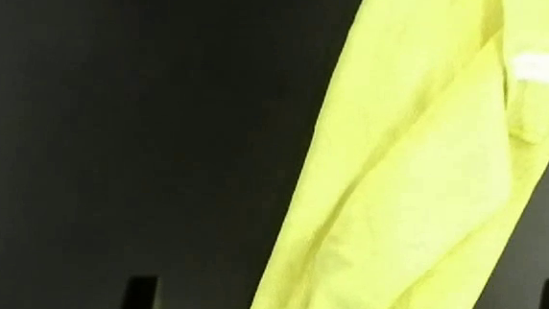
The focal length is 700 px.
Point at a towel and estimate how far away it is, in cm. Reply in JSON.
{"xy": [490, 11], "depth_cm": 41.7}
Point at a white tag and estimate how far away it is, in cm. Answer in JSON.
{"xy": [537, 67], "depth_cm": 41.9}
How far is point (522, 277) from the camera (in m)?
0.469
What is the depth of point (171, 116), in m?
0.450
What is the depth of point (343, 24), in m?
0.437
